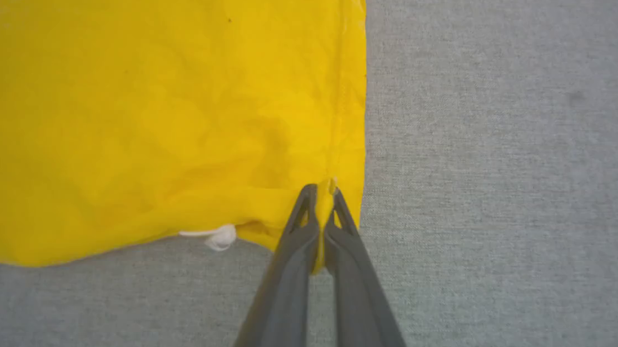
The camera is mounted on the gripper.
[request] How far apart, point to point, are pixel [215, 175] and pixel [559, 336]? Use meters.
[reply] 0.163 m
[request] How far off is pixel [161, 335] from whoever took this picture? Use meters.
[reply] 0.116 m
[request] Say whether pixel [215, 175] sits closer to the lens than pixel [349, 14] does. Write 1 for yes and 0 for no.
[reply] 1
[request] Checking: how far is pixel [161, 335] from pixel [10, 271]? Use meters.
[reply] 0.087 m
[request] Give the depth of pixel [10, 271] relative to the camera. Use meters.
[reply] 0.128 m
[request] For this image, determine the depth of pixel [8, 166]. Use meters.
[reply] 0.142 m
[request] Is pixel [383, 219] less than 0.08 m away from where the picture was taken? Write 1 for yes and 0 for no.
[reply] 0
